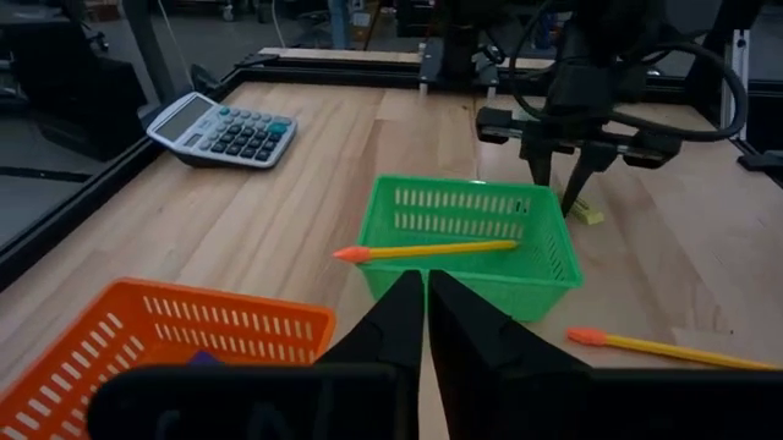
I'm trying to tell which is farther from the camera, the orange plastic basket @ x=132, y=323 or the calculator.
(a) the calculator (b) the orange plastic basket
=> (a) the calculator
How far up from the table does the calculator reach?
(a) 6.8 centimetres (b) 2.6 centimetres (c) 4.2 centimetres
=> (c) 4.2 centimetres
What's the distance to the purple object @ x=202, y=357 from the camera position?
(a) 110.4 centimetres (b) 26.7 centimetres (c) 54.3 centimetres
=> (b) 26.7 centimetres
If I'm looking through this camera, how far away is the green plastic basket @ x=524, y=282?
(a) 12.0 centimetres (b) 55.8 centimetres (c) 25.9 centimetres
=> (c) 25.9 centimetres
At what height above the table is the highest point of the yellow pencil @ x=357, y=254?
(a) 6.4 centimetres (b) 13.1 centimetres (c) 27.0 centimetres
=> (a) 6.4 centimetres
